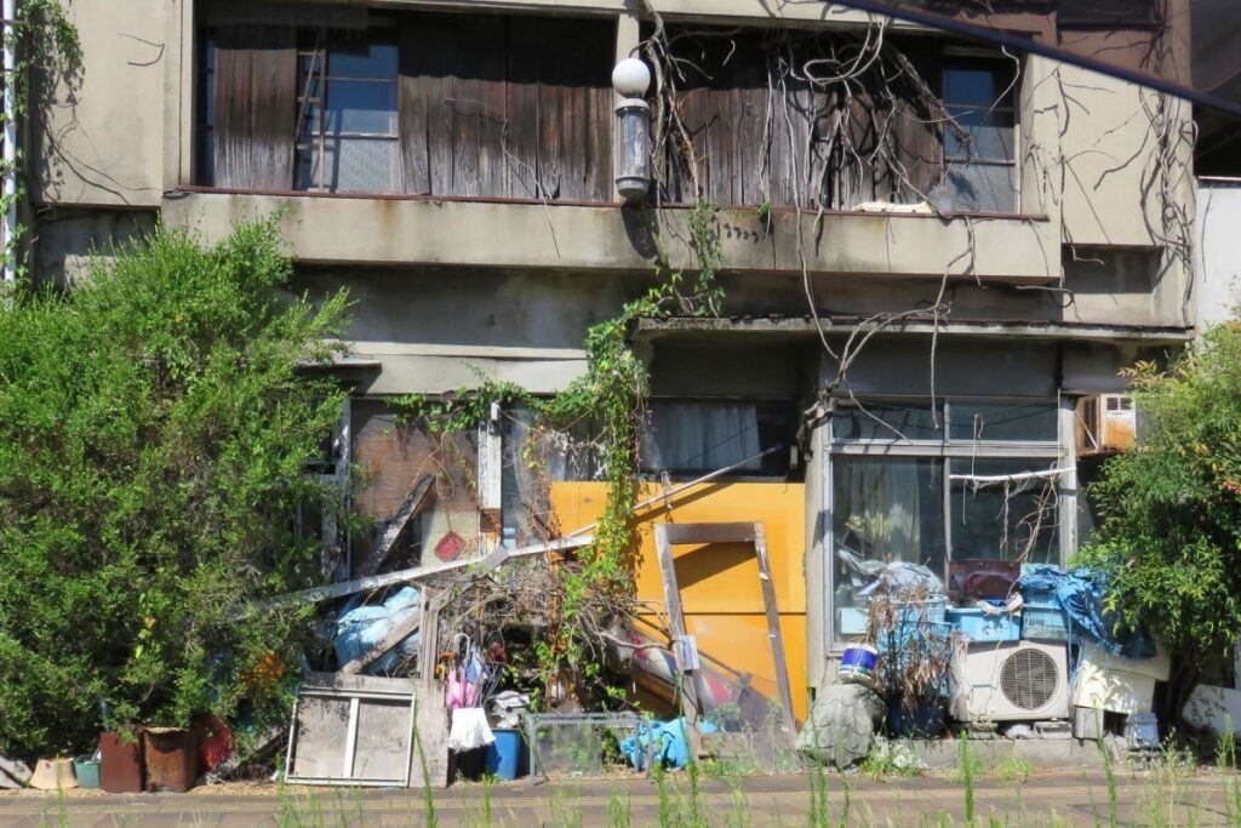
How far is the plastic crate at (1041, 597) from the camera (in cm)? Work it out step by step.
Endpoints: (1022, 596), (1055, 598)
Physical size ≈ 30.6 cm
Size in the image = √((1055 − 1022)² + (598 − 596)²) = 33 px
Focal length ≈ 1320 px
Depth = focal length × physical size / size in the image = 1320 × 30.6 / 33 = 1224.0 cm
